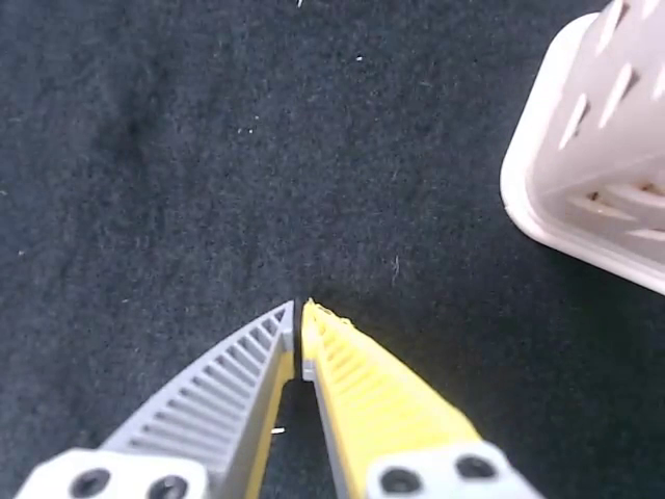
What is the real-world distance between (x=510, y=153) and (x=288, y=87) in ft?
0.227

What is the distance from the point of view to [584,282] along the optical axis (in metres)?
0.140

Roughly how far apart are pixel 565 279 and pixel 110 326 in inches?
5.20

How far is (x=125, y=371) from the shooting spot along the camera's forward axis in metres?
0.133

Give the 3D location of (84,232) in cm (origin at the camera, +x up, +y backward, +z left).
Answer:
(0.3, -13.5, 6.7)

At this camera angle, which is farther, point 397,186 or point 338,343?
point 397,186

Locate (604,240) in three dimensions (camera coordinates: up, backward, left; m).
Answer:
(0.001, -0.131, -0.078)

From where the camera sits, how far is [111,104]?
0.454ft

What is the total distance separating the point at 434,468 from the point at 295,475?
7.2 centimetres

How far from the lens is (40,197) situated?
0.136 m

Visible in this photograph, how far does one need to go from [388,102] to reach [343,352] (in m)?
0.078

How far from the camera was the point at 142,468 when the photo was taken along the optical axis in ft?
0.232

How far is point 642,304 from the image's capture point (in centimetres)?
14.0

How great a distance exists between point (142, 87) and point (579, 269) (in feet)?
0.456

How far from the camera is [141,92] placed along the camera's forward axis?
0.139 metres

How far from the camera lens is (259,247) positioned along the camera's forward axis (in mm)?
137

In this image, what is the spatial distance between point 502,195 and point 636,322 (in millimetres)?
54

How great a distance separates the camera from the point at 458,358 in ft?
0.450

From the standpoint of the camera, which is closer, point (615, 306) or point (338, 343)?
point (338, 343)

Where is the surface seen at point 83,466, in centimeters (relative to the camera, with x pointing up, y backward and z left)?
(-3.3, -7.1, 3.5)

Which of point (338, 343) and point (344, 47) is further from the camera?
point (344, 47)
